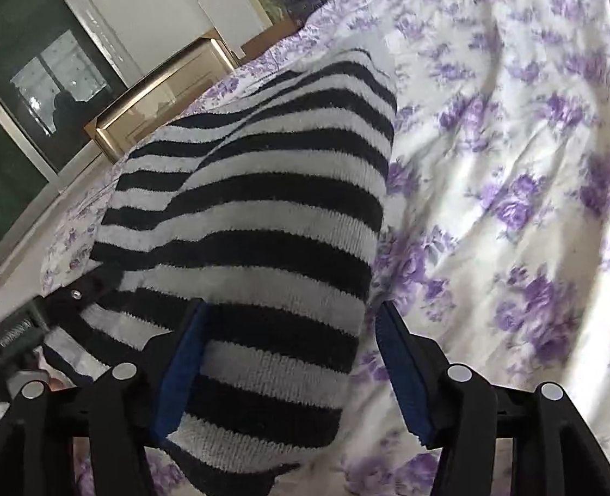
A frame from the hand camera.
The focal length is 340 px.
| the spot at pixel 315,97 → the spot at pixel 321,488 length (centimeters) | 19 |
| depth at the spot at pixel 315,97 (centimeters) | 16 |
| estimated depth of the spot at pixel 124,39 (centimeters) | 98 |
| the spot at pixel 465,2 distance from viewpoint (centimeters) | 39 |
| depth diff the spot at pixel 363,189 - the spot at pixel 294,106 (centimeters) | -3 |
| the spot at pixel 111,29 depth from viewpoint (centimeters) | 93 |
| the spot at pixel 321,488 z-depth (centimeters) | 12 |
